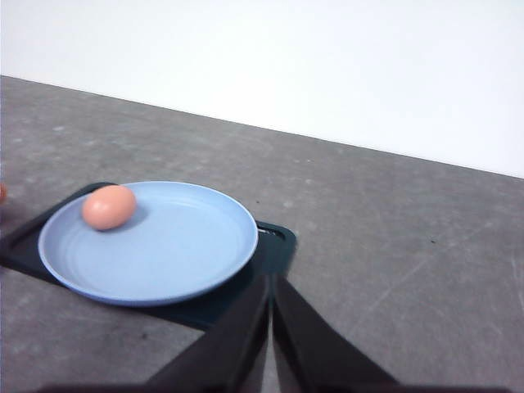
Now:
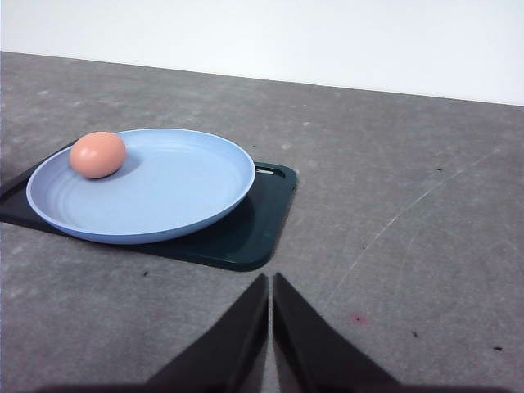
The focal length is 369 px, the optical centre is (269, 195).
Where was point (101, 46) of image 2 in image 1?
[118, 84]
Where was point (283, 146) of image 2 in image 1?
[285, 204]
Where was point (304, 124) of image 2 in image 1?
[307, 181]
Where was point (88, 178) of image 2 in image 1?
[96, 229]
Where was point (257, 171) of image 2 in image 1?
[259, 231]
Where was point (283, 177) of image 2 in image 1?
[283, 239]
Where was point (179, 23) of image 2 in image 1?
[195, 71]
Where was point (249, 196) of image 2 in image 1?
[250, 262]
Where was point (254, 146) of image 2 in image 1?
[257, 202]
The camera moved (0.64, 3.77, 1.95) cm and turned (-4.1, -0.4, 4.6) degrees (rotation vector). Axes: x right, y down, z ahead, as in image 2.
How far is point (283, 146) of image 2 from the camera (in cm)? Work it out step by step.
Same point in image 1: (285, 204)
Lens distortion: small
Without the rotation = (285, 204) rotated by (4.1, 0.4, -4.6) degrees = (287, 176)
Parallax in y = 176 - 146 = 30 px
Pixels from centre = 176 - 195 = -19 px
Depth = (focal length · move down - pixels from centre · move ahead) / parallax = (369 · 3.77 - (-19) · 1.95) / 30 = (1391.13 - (-37.05)) / 30 = 1428.18 / 30 = 47.6 cm
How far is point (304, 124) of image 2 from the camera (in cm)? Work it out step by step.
Same point in image 1: (307, 181)
Lens distortion: small
Without the rotation = (307, 181) rotated by (4.1, 0.4, -4.6) degrees = (308, 151)
Parallax in y = 151 - 124 = 27 px
Pixels from centre = 151 - 195 = -44 px
Depth = (focal length · move down - pixels from centre · move ahead) / parallax = (369 · 3.77 - (-44) · 1.95) / 27 = (1391.13 - (-85.8)) / 27 = 1476.93 / 27 = 54.7 cm
